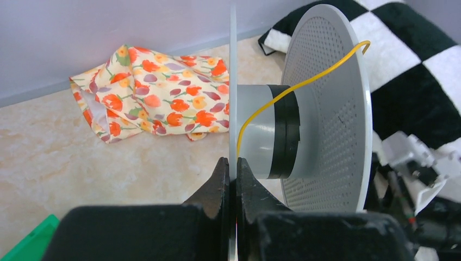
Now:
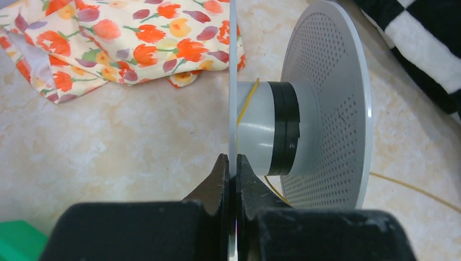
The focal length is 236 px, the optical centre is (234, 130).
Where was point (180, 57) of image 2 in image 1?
[197, 123]
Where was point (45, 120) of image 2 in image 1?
[97, 154]
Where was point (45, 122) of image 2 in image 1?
[97, 155]
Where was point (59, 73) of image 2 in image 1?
[113, 123]
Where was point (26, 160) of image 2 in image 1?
[81, 181]
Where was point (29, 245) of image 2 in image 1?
hidden
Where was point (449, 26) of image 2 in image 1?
[377, 122]
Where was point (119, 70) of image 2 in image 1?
[153, 125]
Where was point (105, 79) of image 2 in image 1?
[142, 129]
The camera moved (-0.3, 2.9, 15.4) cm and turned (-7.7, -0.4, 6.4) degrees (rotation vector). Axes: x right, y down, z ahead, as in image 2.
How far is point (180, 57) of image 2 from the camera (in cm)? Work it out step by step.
Same point in image 1: (197, 123)
Lens distortion: small
Corrected for the turn = (197, 123) rotated by (7.7, 0.4, -6.4) degrees = (196, 95)
Shift in y = 95 − 57 = 38 px
Pixels from centre = 95 − 130 = -35 px
Depth = (focal length × move down − pixels from centre × move ahead) / shift = (236 × 2.9 − (-35) × 15.4) / 38 = (684.4 − (-539)) / 38 = 1223.4 / 38 = 32.2 cm
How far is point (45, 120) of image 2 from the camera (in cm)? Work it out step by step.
Same point in image 1: (97, 154)
Lens distortion: small
Corrected for the turn = (97, 154) rotated by (7.7, 0.4, -6.4) degrees = (102, 137)
Shift in x = 102 − 45 = 57 px
Pixels from centre = 102 − 234 = -132 px
Depth = (focal length × move right − pixels from centre × move ahead) / shift = (236 × (-0.3) − (-132) × 15.4) / 57 = (-70.8 − (-2032.8)) / 57 = 1962 / 57 = 34.4 cm
